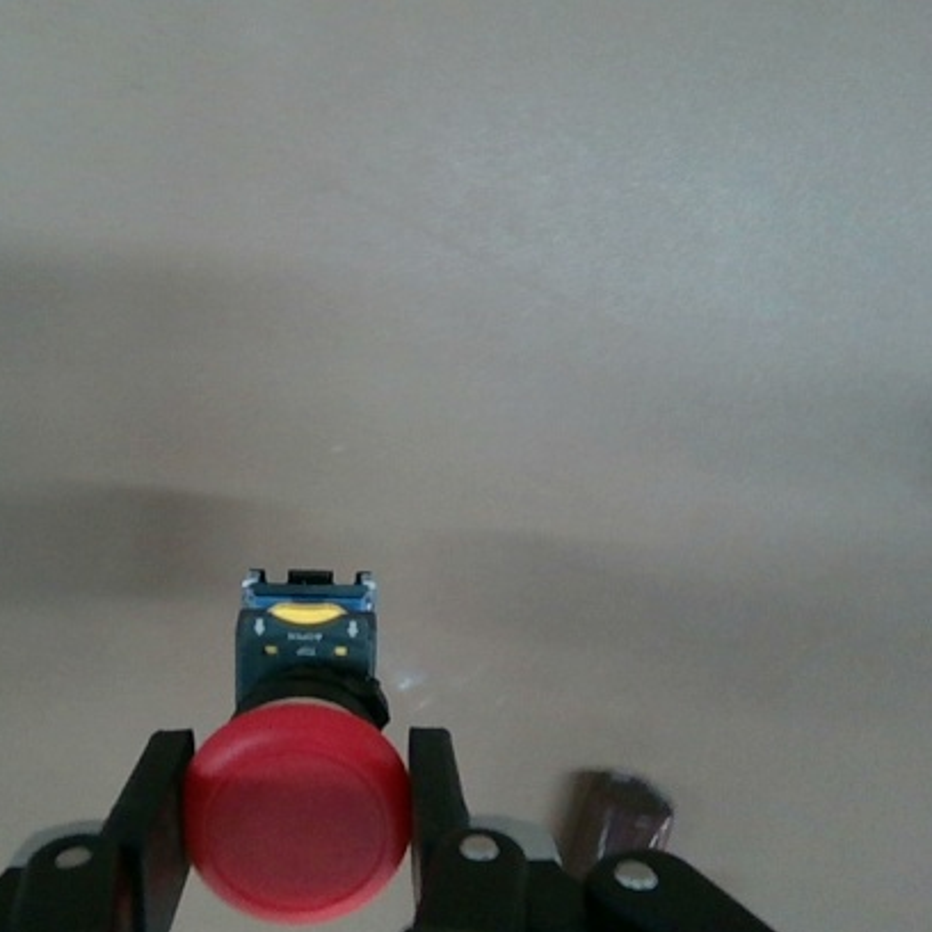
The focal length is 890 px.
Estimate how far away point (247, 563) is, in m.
0.30
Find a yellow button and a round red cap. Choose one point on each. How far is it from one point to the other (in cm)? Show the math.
Yellow button: pixel (295, 613), depth ~ 17.4 cm
Round red cap: pixel (295, 802), depth ~ 13.9 cm
Difference across the image ~ 2.3 cm
Depth difference = 17.4 - 13.9 = 3.5 cm
Total distance = sqrt(difference across the image**2 + depth difference**2) = sqrt(2.3**2 + 3.5**2) = 4.2 cm
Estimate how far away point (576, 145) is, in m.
0.28
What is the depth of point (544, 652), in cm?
31.5
